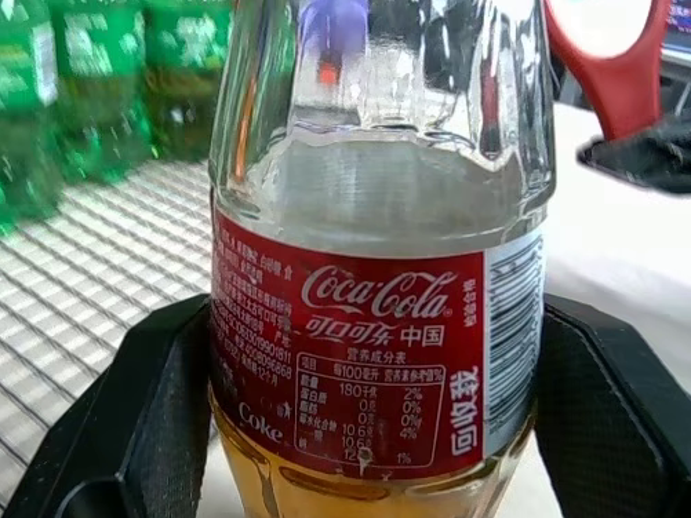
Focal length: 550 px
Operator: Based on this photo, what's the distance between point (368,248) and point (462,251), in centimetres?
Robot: ~1.1 centimetres
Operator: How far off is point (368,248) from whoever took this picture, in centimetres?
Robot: 6.2 centimetres, roughly.
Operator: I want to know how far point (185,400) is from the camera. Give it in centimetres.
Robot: It's 7.7 centimetres away.
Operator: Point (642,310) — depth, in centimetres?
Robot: Estimated at 27.3 centimetres.
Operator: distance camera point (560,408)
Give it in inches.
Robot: That's 3.1 inches.
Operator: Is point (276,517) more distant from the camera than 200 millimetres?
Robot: No.
